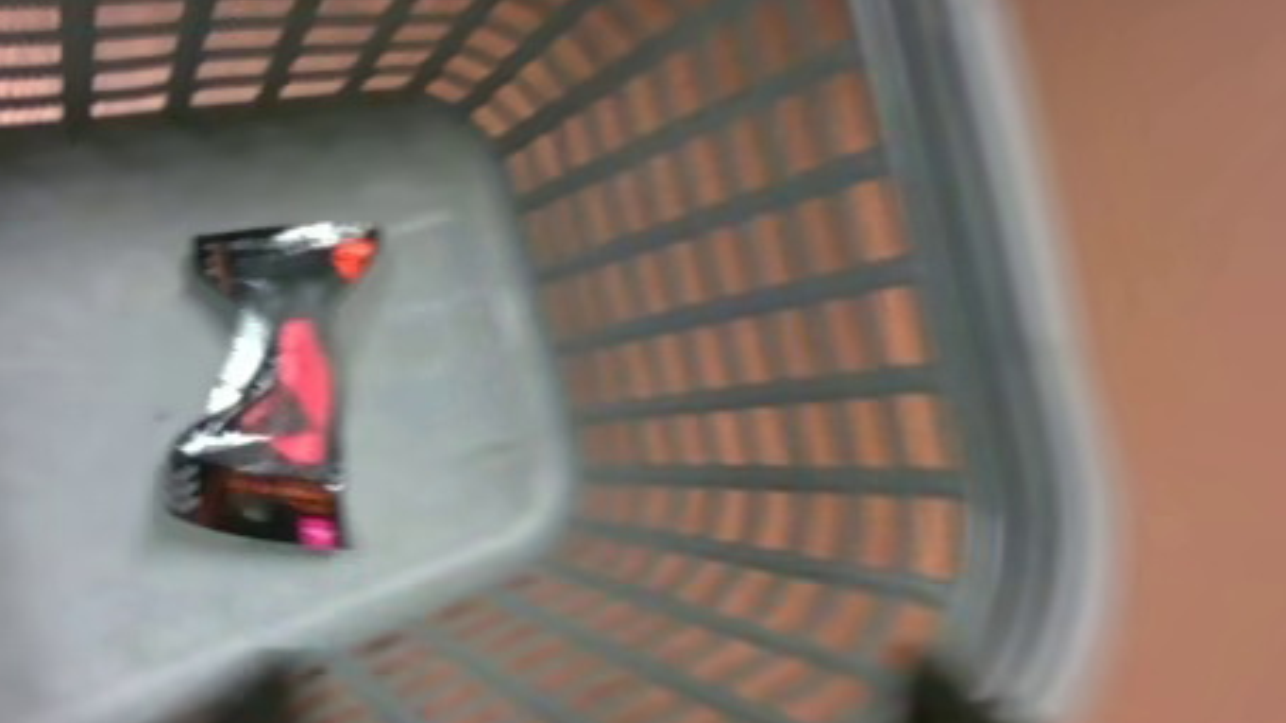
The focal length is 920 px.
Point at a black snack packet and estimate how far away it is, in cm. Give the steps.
Location: (256, 457)
Edges: (254, 536), (286, 229)
Size in pixels = √((286 - 254)² + (536 - 229)²) = 309 px
Actual size ≈ 13.2 cm
Depth = focal length × actual size / size in pixels = 920 × 13.2 / 309 = 39.3 cm
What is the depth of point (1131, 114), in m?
0.52
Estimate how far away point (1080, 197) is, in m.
0.55
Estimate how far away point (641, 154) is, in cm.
41.5
